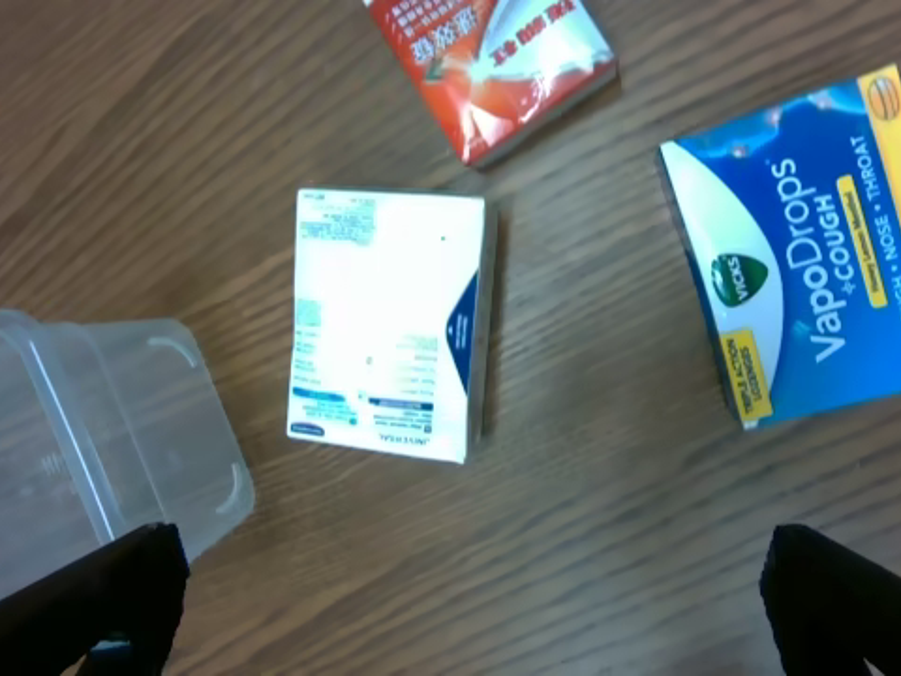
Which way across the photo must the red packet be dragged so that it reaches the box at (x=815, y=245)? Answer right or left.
right
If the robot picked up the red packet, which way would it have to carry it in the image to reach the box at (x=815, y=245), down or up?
down
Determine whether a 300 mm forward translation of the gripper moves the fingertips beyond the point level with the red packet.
yes
